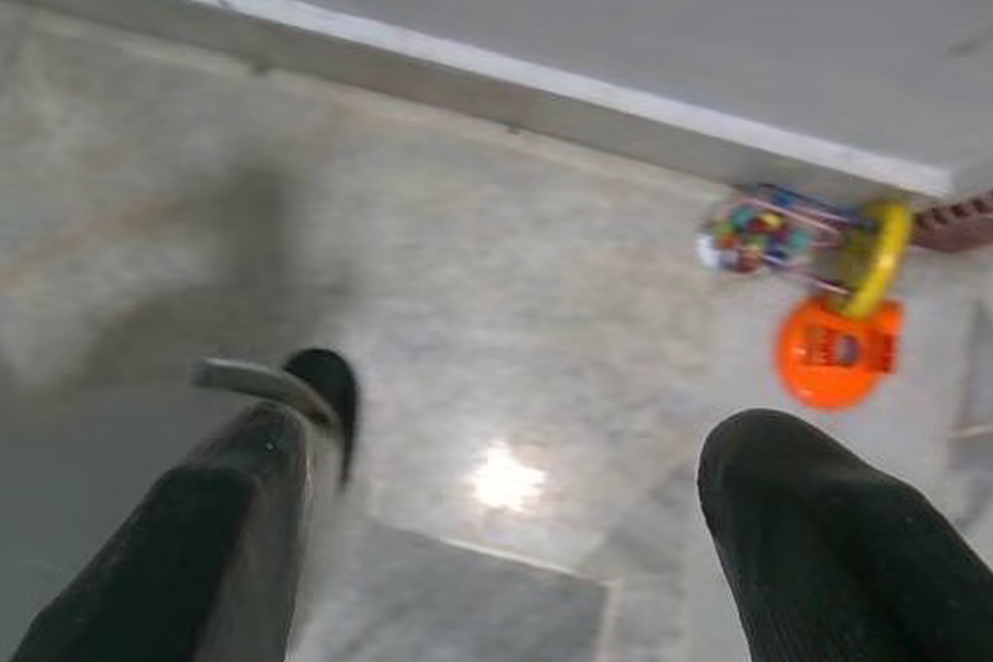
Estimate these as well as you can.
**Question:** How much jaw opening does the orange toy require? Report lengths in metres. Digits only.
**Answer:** 0.086

